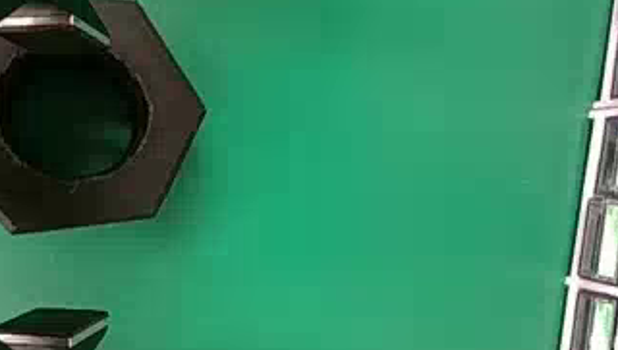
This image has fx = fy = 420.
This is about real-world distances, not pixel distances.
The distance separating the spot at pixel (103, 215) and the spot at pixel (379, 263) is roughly 8 inches.
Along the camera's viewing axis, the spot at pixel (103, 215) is 6 inches out.
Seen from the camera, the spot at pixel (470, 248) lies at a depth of 13 inches.
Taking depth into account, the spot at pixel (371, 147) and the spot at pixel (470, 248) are 5 inches apart.
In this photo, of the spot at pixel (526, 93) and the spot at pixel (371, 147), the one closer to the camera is the spot at pixel (371, 147).
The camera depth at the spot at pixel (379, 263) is 12 inches.
